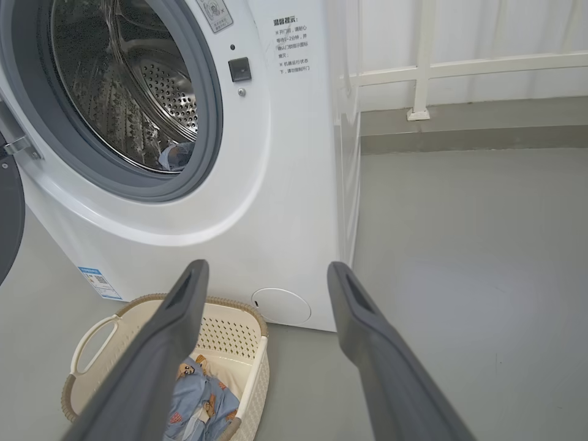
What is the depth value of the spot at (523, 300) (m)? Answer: 0.574 meters
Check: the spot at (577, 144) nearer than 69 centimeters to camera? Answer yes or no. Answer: no
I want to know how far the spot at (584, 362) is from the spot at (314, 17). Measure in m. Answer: 0.607 meters
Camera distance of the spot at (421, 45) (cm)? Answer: 92.1 centimeters
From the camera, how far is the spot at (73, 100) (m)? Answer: 0.457 meters
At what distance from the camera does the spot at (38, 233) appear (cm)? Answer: 101.2 centimeters
